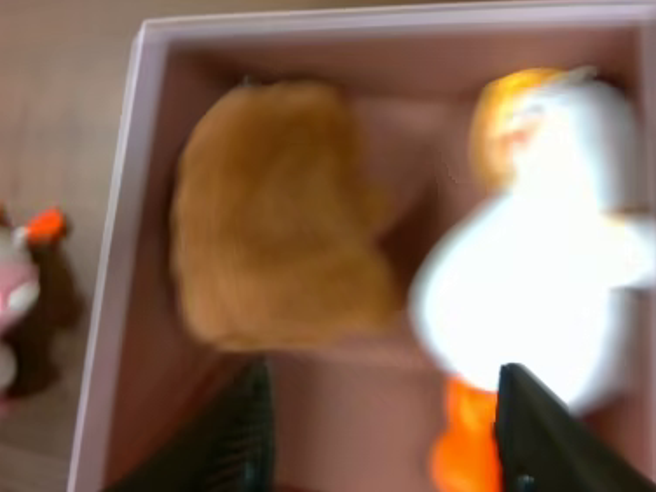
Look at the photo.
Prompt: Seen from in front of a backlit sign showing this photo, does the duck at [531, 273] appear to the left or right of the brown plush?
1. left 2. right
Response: 2.

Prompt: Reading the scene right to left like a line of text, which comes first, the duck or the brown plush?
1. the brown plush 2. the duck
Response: 2.

